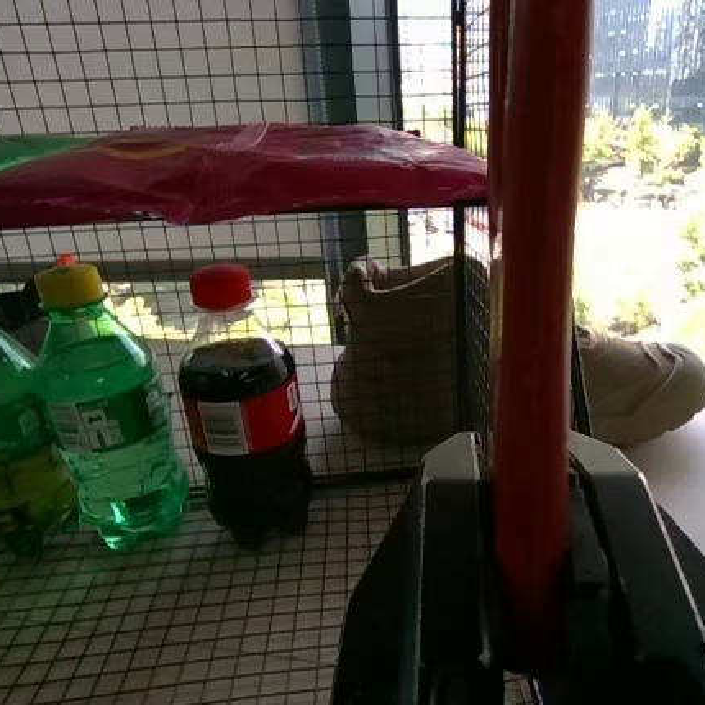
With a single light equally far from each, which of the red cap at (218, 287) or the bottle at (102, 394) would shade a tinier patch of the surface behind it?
The red cap.
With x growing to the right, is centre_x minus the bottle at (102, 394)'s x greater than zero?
Yes.
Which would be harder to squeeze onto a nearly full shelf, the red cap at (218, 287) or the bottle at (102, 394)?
The bottle.
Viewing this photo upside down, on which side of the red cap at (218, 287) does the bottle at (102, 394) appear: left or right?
Right.
